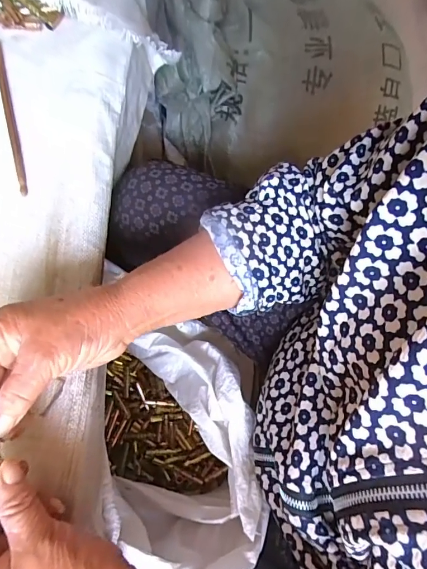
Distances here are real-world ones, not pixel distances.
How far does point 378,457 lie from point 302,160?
0.551 meters

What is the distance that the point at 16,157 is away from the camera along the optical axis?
356 mm

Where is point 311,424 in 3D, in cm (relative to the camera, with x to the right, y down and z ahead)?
(7.7, 10.9, 29.4)

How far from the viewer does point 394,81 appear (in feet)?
2.284

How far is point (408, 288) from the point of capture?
23.1 cm

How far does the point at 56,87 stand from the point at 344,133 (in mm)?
497

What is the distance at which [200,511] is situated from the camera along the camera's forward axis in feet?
1.327

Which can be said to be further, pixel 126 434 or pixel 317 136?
pixel 317 136

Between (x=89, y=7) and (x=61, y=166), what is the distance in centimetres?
17.4

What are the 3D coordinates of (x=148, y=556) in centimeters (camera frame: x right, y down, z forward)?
(-5.8, 24.4, 34.2)

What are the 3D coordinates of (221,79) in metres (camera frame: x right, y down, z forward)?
(0.014, -0.333, 0.608)

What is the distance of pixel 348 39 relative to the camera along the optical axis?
714mm

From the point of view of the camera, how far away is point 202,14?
1.883 feet

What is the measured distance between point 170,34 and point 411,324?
56.4cm

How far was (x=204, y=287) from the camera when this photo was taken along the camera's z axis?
30.2 centimetres

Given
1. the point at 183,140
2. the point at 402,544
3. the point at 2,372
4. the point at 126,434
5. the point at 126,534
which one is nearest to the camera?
the point at 402,544

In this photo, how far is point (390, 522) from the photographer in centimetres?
19.4

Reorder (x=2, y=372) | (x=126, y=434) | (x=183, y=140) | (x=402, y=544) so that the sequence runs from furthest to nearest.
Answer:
(x=183, y=140) → (x=126, y=434) → (x=2, y=372) → (x=402, y=544)

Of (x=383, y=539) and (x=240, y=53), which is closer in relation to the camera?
(x=383, y=539)

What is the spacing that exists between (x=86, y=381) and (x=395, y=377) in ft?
0.758

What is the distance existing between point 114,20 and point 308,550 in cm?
52.6

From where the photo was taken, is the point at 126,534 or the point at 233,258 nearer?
the point at 233,258

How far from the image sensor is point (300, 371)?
34.2 cm
